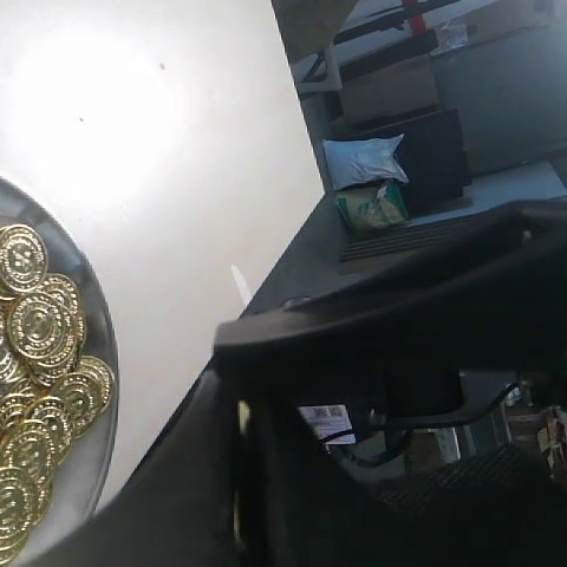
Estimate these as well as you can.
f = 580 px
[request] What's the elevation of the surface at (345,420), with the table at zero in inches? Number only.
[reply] 3.4
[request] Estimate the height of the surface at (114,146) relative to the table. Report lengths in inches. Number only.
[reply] 0.0
